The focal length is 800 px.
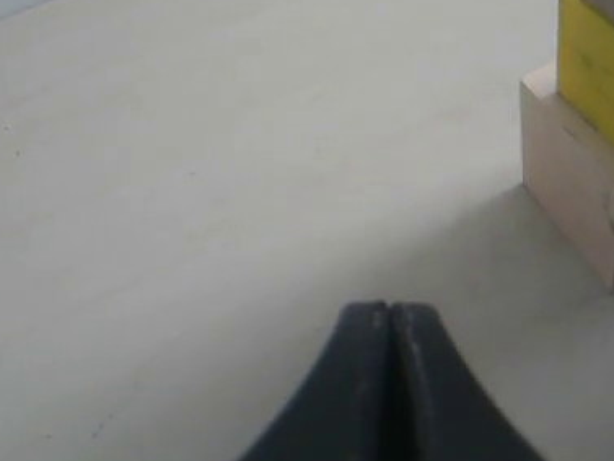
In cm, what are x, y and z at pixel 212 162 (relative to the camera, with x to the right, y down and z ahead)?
(-5.6, -4.1, 48.2)

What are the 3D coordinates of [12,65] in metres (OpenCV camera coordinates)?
(-0.204, -0.116, 0.578)

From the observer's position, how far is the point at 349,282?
0.413 metres

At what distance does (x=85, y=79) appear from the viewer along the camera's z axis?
21.74 inches

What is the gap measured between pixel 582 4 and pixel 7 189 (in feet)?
1.176

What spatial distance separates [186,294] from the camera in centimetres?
43.1

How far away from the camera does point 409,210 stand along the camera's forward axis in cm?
42.9

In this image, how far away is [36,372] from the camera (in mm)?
424

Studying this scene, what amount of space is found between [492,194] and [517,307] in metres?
0.069

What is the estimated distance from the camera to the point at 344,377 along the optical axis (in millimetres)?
94

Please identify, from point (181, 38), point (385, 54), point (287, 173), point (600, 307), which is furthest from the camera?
point (181, 38)

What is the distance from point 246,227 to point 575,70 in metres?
0.202

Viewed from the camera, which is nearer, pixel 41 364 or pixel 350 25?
pixel 41 364

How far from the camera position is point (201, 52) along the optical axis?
54.3cm

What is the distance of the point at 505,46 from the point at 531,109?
134 millimetres

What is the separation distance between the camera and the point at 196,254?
1.458ft

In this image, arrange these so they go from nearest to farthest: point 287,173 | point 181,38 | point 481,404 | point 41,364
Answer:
point 481,404, point 41,364, point 287,173, point 181,38

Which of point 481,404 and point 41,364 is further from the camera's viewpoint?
point 41,364

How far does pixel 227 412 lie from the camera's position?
0.387 metres

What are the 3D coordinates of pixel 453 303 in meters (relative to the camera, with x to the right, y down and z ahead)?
(0.072, 0.036, 0.392)

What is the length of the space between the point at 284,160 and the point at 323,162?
24 millimetres

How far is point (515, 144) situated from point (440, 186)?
0.166 ft

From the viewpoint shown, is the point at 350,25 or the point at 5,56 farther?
the point at 5,56
